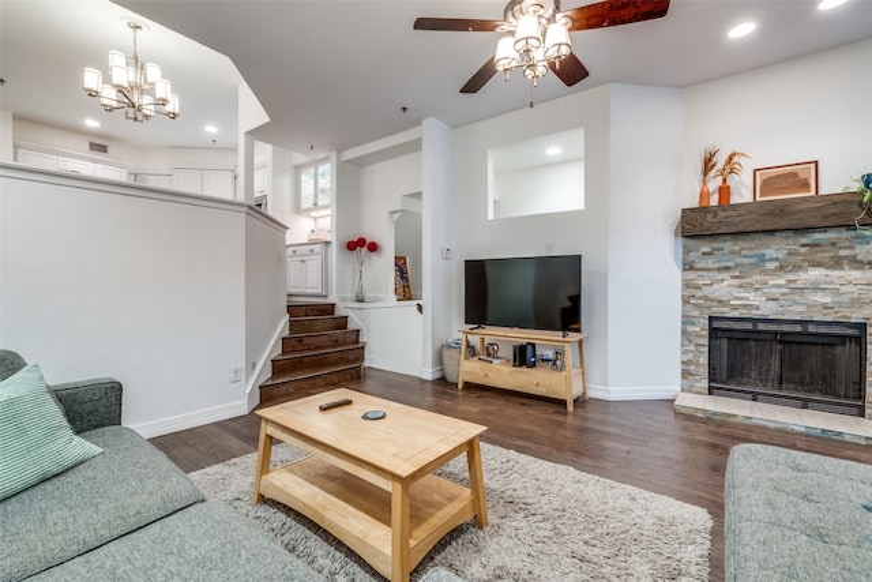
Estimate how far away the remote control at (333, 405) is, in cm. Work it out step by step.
Edges: (318, 409), (351, 400)
Real size across the view ≈ 18.4 cm
Size in pixels = √((351 - 318)² + (409 - 400)²) = 34 px
Focal length ≈ 360 px
Depth = focal length · real size / size in pixels = 360 · 18.4 / 34 = 194.8 cm
